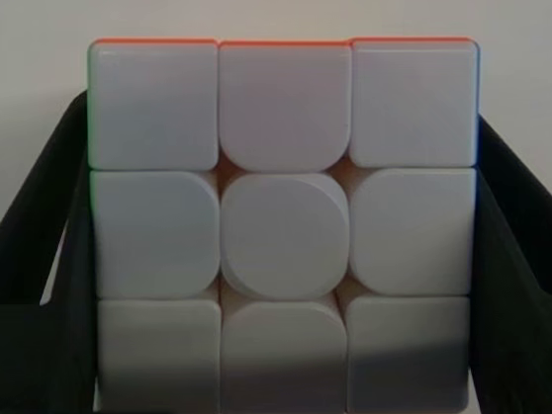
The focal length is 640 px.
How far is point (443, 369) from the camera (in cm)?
10.3
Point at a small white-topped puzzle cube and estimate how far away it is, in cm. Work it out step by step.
Pixel: (281, 76)
Edges: (219, 106), (349, 106)
Apparent size = 349 − 219 = 130 px
True size ≈ 2.0 cm
Depth = focal length × true size ÷ apparent size = 640 × 2.0 ÷ 130 = 9.8 cm
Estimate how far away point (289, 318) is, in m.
0.103
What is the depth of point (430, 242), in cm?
10.2
